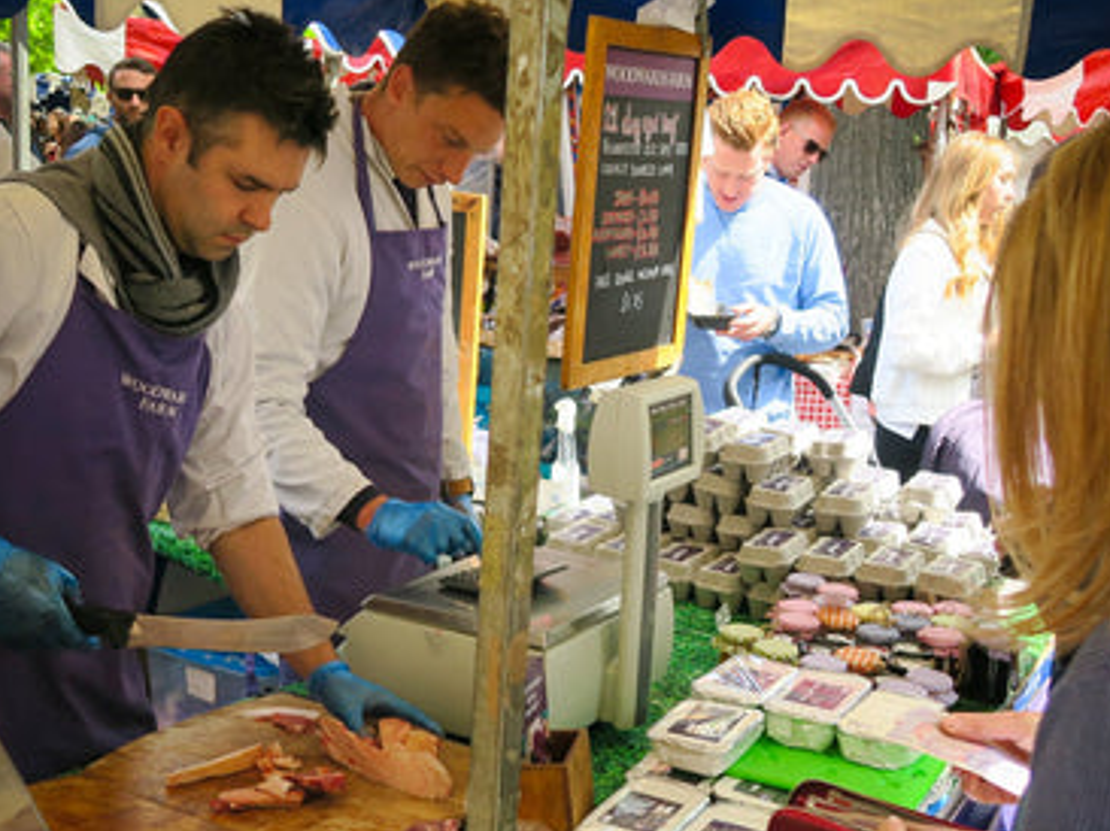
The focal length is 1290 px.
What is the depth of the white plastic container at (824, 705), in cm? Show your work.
Edges: (772, 695), (867, 695)
Actual size ≈ 19.8 cm
Size in pixels = 867 − 772 = 95 px
Distance = focal length × actual size ÷ size in pixels = 1290 × 19.8 ÷ 95 = 268.9 cm
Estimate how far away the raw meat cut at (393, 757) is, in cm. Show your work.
Edges: (318, 726), (453, 779)
Actual size ≈ 27.5 cm
Size in pixels = √((453 − 318)² + (779 − 726)²) = 145 px
Distance = focal length × actual size ÷ size in pixels = 1290 × 27.5 ÷ 145 = 244.7 cm
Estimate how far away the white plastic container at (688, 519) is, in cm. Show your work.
Edges: (666, 519), (716, 519)
Actual size ≈ 15.4 cm
Size in pixels = 716 − 666 = 50 px
Distance = focal length × actual size ÷ size in pixels = 1290 × 15.4 ÷ 50 = 397.3 cm
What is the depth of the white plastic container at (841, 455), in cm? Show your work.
Edges: (804, 455), (871, 455)
Actual size ≈ 21.0 cm
Size in pixels = 871 − 804 = 67 px
Distance = focal length × actual size ÷ size in pixels = 1290 × 21.0 ÷ 67 = 404.3 cm
